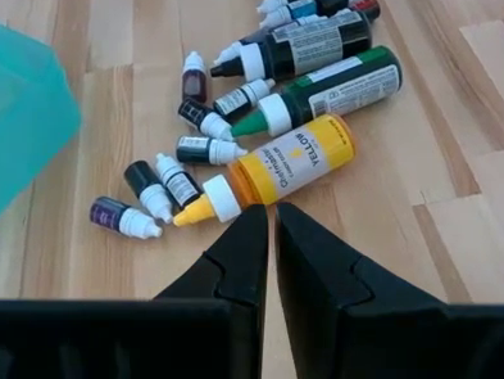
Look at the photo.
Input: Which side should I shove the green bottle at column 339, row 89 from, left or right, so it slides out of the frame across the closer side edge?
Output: Left
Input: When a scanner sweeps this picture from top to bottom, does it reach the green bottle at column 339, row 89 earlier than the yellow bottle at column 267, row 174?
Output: Yes
